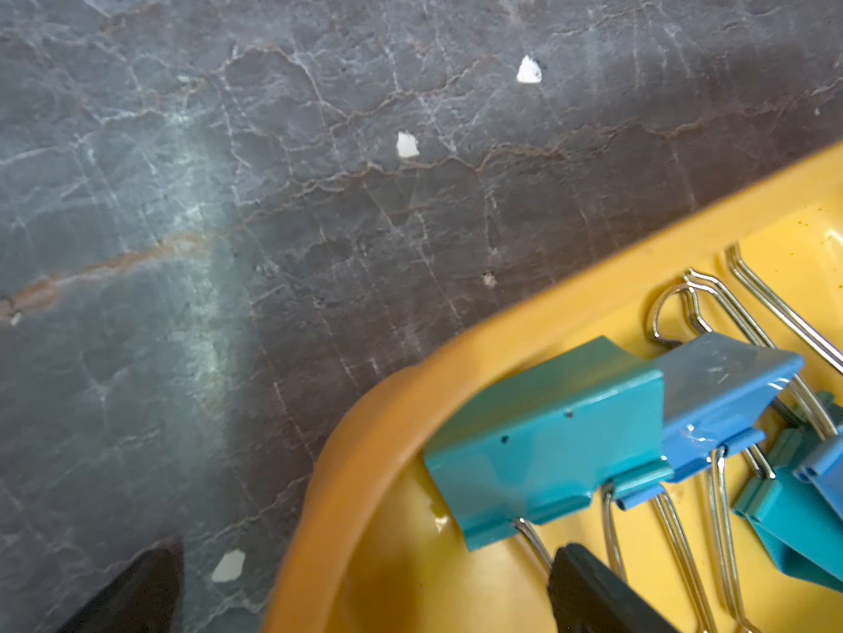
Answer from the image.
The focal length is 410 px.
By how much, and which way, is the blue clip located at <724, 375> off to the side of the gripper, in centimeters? 9.5 centimeters right, approximately.
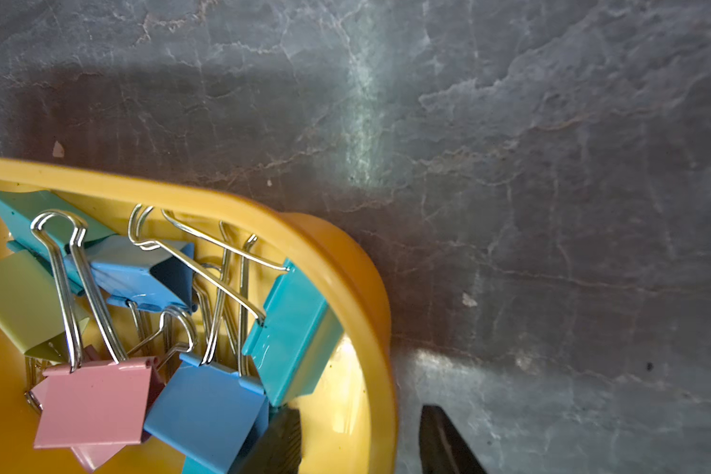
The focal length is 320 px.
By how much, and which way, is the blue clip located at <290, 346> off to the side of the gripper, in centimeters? 2.4 centimeters left, approximately.
